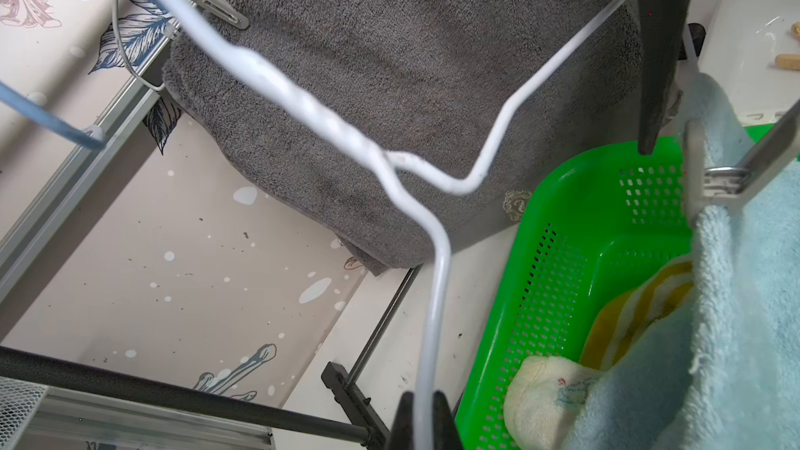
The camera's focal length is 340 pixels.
In a list sorted by increasing x-coordinate, would an object exactly at the image centre come before or after the light blue towel at <743, 416>?

before

Which half of the photo would a careless crop have to discard to lose the part of the light blue towel at <743, 416>, right or left?

right

